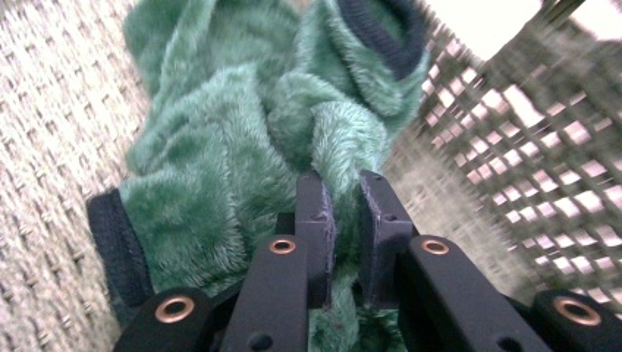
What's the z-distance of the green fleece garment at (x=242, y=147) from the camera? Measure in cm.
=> ~11.9 centimetres
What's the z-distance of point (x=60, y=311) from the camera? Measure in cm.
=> ~14.9 centimetres
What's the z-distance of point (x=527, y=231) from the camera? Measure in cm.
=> ~16.5 centimetres
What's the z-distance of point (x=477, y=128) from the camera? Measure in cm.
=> ~15.3 centimetres
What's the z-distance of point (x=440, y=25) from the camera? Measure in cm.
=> ~13.9 centimetres
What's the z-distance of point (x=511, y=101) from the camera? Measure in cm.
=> ~12.8 centimetres
